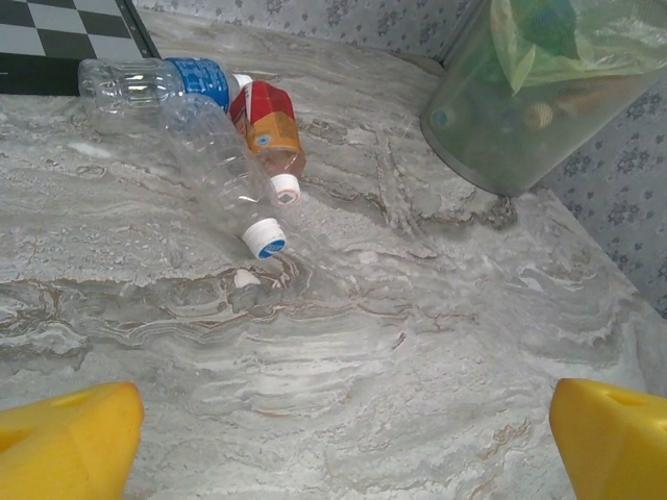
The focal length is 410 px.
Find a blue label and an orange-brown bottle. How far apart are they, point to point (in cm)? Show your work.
Blue label: pixel (202, 75), depth ≈ 38.4 cm
Orange-brown bottle: pixel (263, 111), depth ≈ 39.4 cm
Gap across the image ≈ 6.4 cm
Depth gap = 39.4 − 38.4 = 1.0 cm
Distance = √(gap across the image² + depth gap²) = √(6.4² + 1.0²) = 6.5 cm
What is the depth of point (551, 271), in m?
0.547
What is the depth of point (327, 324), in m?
0.351
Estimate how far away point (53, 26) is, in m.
0.370
